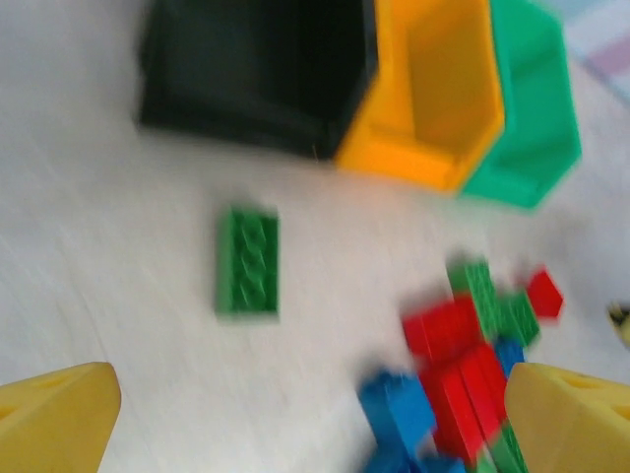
<question>In the frame, is the blue brick near (397, 408) to the right or to the left of the small green studded plastic brick near (248, 232)? Format: JSON</question>
<answer>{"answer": "right"}</answer>
<question>Is the blue brick near (397, 408) narrower than a width of 20mm? Format: JSON</question>
<answer>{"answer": false}</answer>
<question>Assess: is the small green studded plastic brick near (248, 232) narrow enough for a finger spread of 70mm? Format: JSON</question>
<answer>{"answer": true}</answer>
<question>On the screen, to get to the small green studded plastic brick near (248, 232), which vertical direction does the blue brick near (397, 408) need to take? Format: JSON</question>
<answer>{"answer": "up"}</answer>
